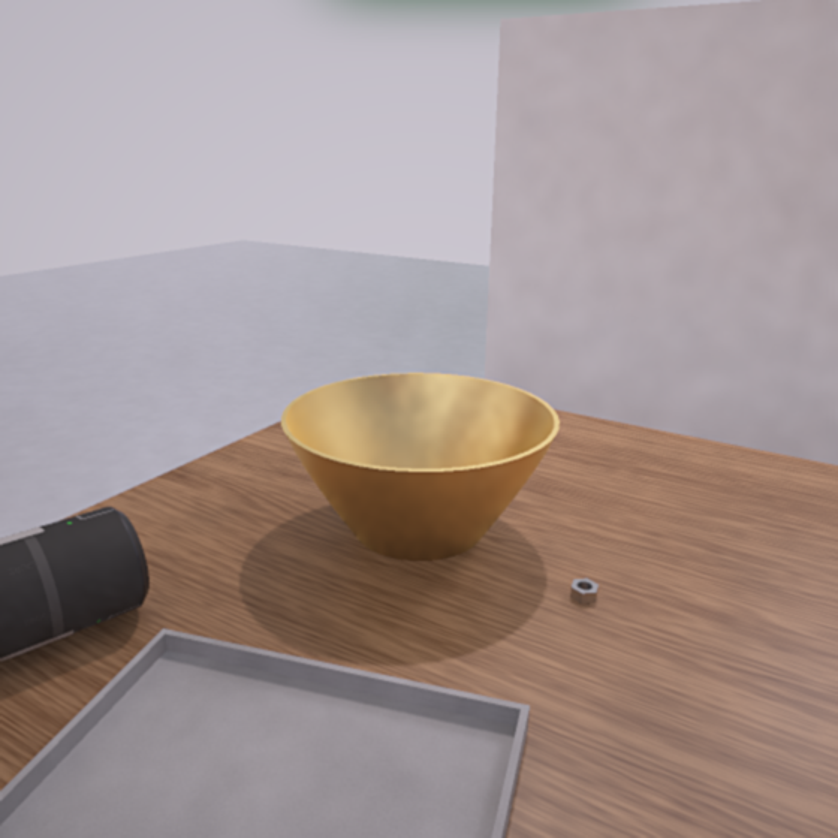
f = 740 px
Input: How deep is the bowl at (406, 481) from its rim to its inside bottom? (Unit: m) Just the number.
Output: 0.07
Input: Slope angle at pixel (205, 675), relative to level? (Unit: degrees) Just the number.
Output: 0
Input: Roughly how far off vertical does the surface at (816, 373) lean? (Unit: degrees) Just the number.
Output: 0
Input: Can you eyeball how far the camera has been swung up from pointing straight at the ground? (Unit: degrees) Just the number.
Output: 69
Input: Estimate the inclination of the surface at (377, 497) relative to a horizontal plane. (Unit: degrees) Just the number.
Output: 63
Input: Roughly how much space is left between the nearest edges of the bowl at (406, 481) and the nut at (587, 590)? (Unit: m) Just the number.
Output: 0.05
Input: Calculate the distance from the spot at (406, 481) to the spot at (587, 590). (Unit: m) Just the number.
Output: 0.11
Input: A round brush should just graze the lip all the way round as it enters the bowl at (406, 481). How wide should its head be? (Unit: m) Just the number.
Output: 0.15
